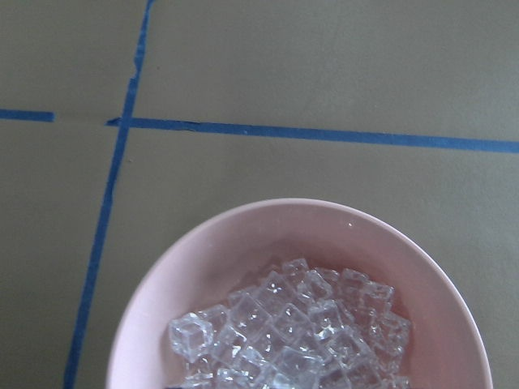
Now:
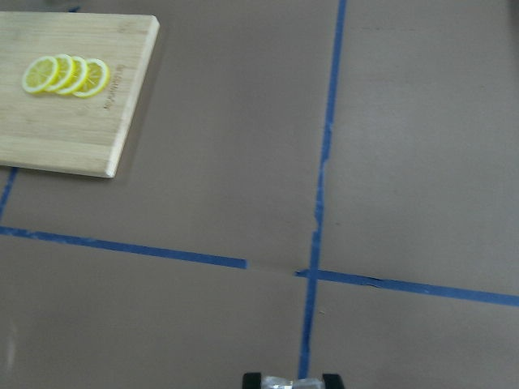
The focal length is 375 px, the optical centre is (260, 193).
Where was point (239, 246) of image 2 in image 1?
[48, 98]
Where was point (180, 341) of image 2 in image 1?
out of view
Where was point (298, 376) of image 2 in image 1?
[98, 227]
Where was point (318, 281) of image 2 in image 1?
[130, 129]
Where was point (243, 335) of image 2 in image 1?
[43, 190]
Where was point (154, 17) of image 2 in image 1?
out of view
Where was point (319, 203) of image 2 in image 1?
[140, 47]
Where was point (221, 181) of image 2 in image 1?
[35, 31]
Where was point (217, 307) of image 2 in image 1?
[18, 163]
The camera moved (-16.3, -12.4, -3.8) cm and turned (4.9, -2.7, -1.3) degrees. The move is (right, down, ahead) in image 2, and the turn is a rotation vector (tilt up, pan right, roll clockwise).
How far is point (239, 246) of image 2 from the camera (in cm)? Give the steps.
In image 1: (48, 98)
Lens distortion: small
With the camera's turn undone = (48, 98) rotated by (-4.9, 2.7, 1.3) degrees = (76, 129)
Parallax in x = 76 − 239 = -163 px
Pixels from centre = 76 − 260 = -184 px
Depth = (focal length × move right − pixels from centre × move ahead) ÷ parallax = (375 × (-16.3) − (-184) × (-3.8)) ÷ (-163) = (-6112.5 − 699.2) ÷ (-163) = -6811.7 ÷ (-163) = 41.8 cm
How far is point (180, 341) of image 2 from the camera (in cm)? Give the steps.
In image 1: out of view, so can't triangulate
Depth by eye ≈ 39.1 cm
